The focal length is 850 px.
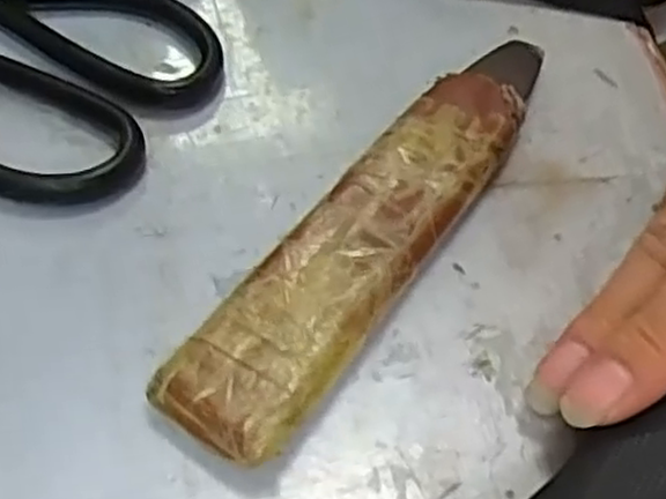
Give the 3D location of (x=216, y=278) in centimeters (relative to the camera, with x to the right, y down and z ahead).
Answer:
(-3.6, 0.9, 26.6)

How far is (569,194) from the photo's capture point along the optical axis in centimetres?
29.2

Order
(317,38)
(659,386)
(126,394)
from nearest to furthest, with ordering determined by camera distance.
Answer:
(659,386)
(126,394)
(317,38)

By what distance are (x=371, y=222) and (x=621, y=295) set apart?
0.074m

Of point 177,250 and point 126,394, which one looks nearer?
point 126,394

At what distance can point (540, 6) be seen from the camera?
0.347 meters

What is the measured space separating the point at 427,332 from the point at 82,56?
0.523 feet

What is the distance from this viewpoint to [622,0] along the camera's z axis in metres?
0.349

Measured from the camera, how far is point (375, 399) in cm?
24.4

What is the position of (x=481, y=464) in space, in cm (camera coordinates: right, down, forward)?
(4.1, 5.9, 23.5)

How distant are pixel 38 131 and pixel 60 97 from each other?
1.4 centimetres

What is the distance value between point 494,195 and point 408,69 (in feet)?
0.223

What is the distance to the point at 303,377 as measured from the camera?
0.228 meters

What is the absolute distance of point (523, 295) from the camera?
26.8cm

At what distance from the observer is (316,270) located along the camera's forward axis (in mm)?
248

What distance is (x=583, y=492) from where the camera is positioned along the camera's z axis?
0.211 meters

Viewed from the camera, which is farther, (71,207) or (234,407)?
(71,207)

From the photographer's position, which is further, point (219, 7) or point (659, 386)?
point (219, 7)

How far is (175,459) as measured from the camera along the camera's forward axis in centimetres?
23.0

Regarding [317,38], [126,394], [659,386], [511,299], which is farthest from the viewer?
[317,38]

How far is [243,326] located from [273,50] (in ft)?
0.437

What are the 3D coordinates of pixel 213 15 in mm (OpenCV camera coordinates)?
(-47, -91, 331)

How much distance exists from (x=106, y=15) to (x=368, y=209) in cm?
14.4
